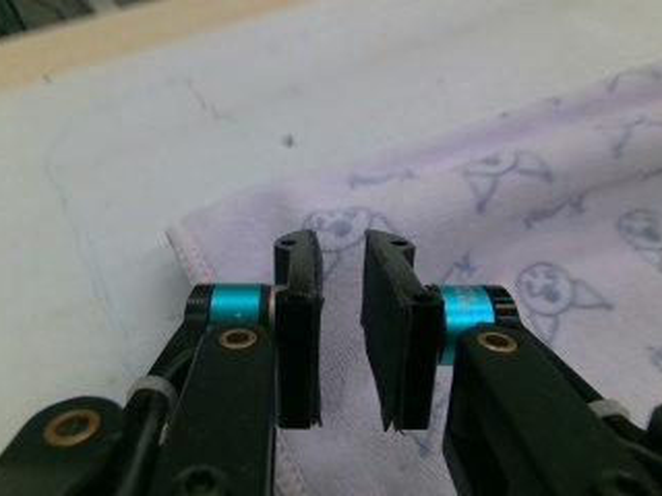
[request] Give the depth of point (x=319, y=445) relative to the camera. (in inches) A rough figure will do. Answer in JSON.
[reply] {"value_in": 5}
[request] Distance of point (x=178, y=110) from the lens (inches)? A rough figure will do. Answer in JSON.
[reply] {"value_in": 8}
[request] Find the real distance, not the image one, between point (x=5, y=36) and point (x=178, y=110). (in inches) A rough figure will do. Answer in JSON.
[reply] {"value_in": 58}
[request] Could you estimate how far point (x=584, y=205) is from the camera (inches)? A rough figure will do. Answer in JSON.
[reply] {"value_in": 7}
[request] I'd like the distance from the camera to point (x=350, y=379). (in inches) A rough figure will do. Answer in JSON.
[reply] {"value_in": 5}
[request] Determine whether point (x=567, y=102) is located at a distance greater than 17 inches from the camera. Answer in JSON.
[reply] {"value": false}
